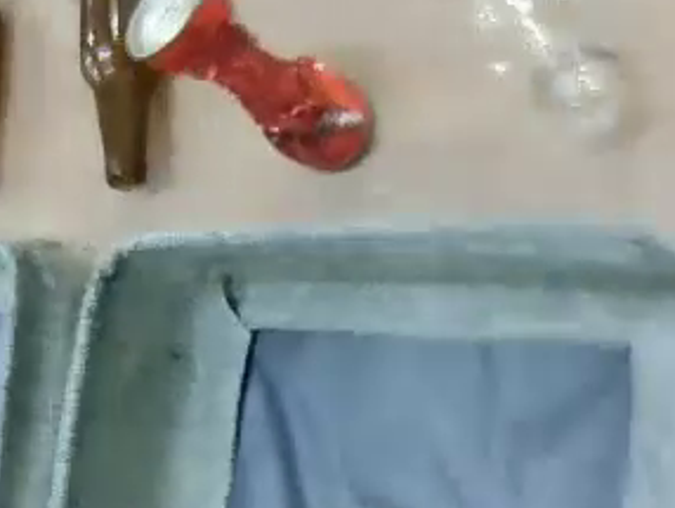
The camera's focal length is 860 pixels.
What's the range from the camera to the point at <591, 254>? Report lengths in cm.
~29 cm
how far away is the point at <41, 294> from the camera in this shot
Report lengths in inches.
~18 in
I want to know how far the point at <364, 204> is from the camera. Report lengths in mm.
~442 mm
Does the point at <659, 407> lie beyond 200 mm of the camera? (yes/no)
Yes
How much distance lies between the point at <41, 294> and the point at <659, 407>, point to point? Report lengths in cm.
~32 cm
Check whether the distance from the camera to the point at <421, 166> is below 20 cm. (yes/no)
No
